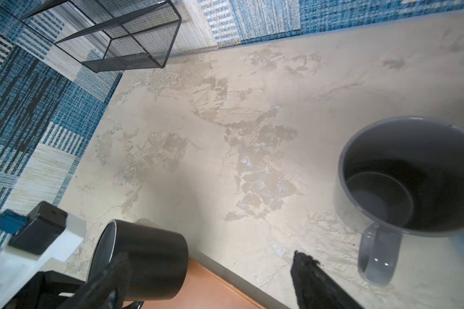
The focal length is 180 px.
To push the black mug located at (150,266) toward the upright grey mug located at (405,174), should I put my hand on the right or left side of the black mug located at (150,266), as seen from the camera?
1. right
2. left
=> 2. left
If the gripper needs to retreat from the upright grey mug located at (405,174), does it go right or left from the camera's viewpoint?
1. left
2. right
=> 1. left
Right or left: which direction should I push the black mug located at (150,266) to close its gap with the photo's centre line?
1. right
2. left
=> 1. right
